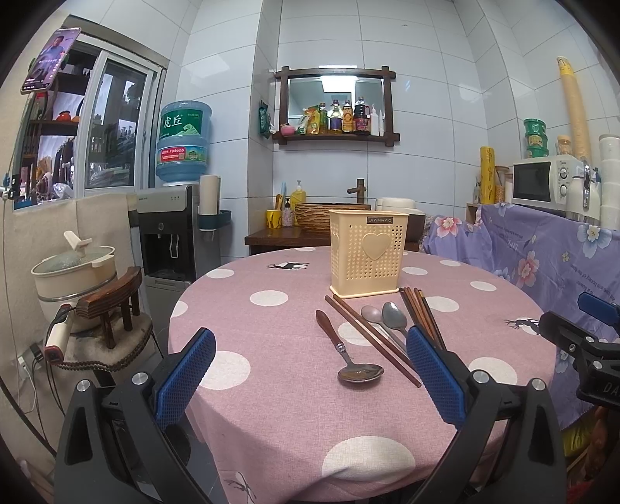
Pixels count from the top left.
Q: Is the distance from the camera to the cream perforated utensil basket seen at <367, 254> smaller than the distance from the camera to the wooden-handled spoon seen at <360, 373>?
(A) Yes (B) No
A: (B)
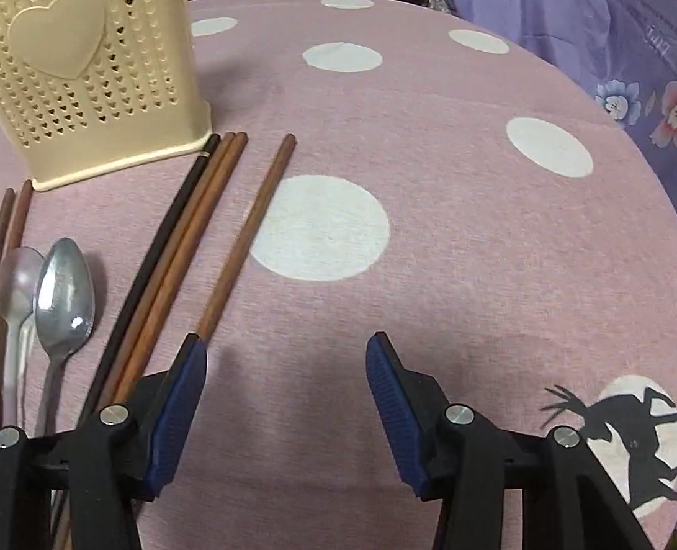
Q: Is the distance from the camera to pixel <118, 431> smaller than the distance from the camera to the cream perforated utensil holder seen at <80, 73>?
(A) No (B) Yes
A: (B)
